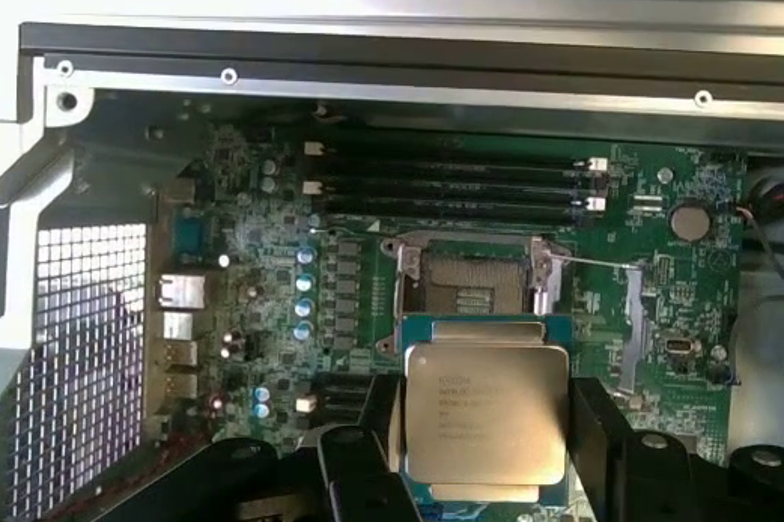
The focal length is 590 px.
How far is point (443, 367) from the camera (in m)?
0.14
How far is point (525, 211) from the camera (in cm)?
32.2
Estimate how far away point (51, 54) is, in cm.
17.7
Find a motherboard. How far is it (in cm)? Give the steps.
Position in the image: (339, 253)
Edge pixels: (160, 284), (736, 296)
Span in the image = sqrt((736 - 160)^2 + (296 - 284)^2) = 576 px
True span ≈ 30.6 cm
Depth = focal length * true span / span in the image = 590 * 30.6 / 576 = 31.3 cm
